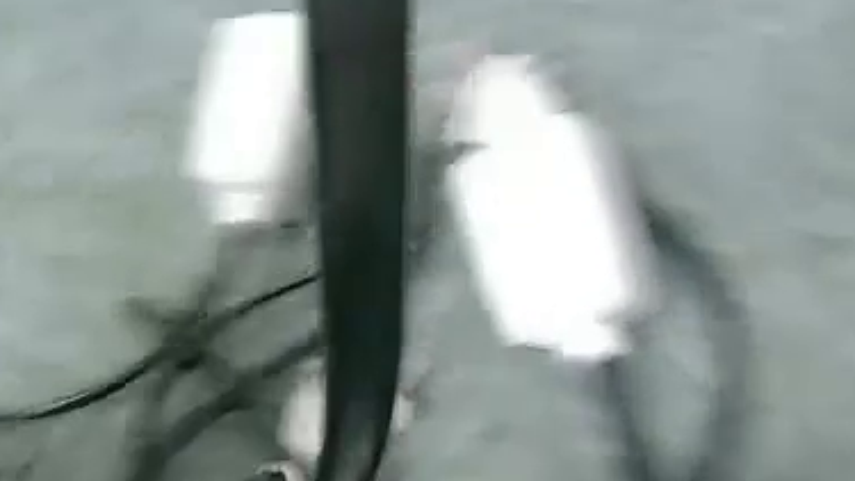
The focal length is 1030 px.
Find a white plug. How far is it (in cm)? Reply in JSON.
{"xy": [251, 108], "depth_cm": 25.5}
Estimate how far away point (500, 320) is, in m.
0.25
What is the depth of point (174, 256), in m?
0.28
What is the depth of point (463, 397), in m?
0.24
